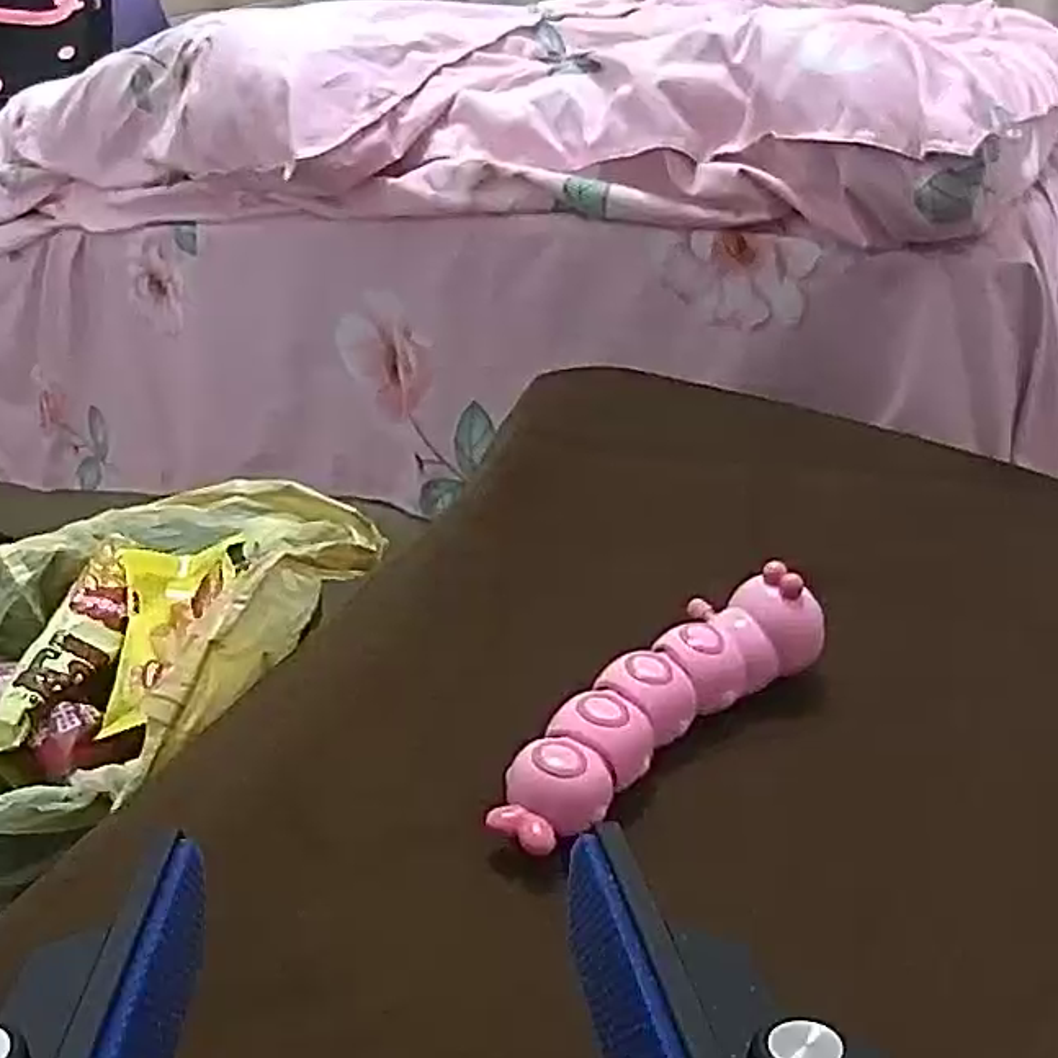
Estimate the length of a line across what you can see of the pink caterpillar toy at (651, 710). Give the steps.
Actual size ≈ 3.2 cm
Edge pixels: (613, 660), (673, 740)
Size in pixels = √((673 − 613)² + (740 − 660)²) = 100 px
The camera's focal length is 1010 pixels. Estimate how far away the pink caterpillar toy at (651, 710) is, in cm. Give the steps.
Depth = focal length × actual size ÷ size in pixels = 1010 × 3.2 ÷ 100 = 32.3 cm
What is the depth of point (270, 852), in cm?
29.5
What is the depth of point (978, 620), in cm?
35.7
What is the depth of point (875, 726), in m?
0.316
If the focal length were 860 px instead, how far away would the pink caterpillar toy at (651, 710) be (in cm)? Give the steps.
Depth = focal length × actual size ÷ size in pixels = 860 × 3.2 ÷ 100 = 27.5 cm
